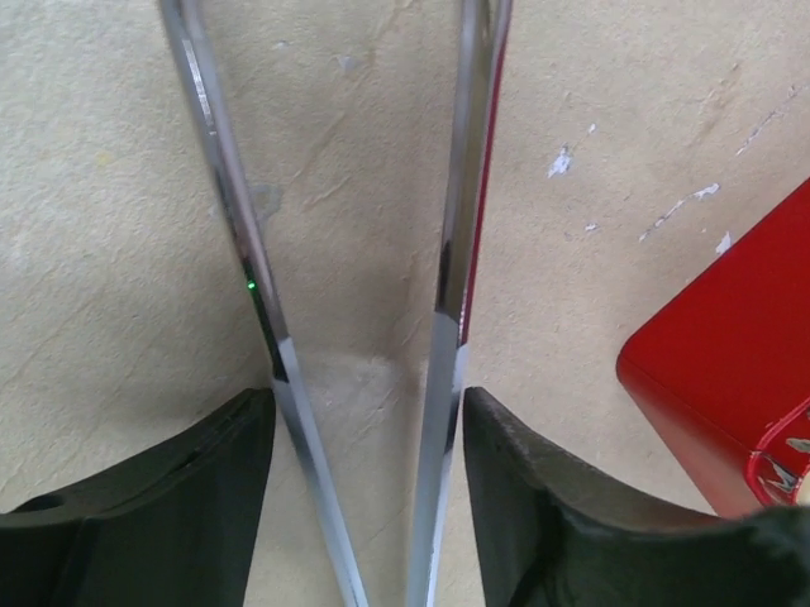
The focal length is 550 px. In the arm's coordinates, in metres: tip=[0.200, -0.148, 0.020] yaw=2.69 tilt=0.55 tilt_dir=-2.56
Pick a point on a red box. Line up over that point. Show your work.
Red box: at (780, 348)
Where the gripper would land: (357, 381)
Offset right in the picture ≈ 0.108 m
Offset up in the picture ≈ 0.015 m
Picture right, in the arm's axes = (cos(yaw), sin(yaw)) = (cos(2.69), sin(2.69)) = (-0.900, 0.436)
Picture up, in the arm's axes = (-sin(yaw), cos(yaw)) = (-0.436, -0.900)
Move = offset right × picture right + offset up × picture up = 0.108 × (-0.900, 0.436) + 0.015 × (-0.436, -0.900) = (-0.104, 0.034) m
Goal = tip + move = (0.200, -0.148) + (-0.104, 0.034) = (0.096, -0.114) m
Length of the move = √((-0.104)² + 0.034²) = 0.109 m
Lined up to begin with (within 0.02 m)? 0.109 ≥ 0.02, so no
